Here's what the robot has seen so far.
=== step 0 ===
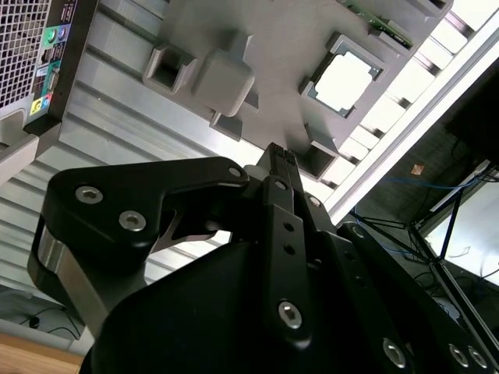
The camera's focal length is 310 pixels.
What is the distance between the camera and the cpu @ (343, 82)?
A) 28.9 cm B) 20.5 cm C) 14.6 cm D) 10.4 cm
A
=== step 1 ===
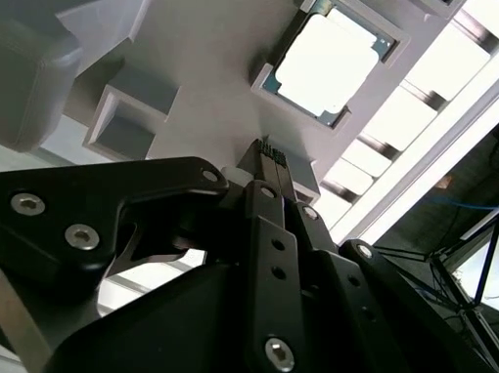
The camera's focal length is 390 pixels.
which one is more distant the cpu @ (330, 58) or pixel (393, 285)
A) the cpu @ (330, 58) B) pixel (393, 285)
A
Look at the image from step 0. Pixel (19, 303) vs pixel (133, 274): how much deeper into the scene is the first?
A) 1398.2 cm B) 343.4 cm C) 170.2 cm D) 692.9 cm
C
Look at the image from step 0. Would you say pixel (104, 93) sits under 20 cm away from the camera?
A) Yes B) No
B
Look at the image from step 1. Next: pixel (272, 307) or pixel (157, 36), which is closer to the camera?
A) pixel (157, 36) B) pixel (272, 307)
B
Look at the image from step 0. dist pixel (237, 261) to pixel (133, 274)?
2.6 cm
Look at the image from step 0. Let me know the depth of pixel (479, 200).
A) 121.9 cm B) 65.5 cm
A
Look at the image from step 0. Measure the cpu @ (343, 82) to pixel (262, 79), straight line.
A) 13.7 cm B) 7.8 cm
B
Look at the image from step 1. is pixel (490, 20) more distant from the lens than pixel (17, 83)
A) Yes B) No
A
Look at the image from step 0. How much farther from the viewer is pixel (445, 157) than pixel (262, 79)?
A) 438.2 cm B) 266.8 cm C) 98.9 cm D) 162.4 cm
C
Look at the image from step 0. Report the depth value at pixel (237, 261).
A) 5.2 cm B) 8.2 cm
B
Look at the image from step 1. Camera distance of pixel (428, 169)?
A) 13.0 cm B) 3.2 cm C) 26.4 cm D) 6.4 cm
C
